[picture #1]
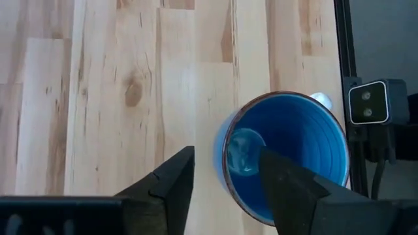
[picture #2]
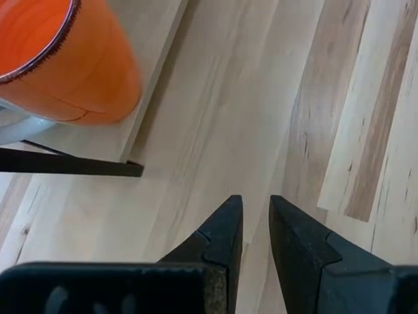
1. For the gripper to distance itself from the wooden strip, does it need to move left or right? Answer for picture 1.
Right
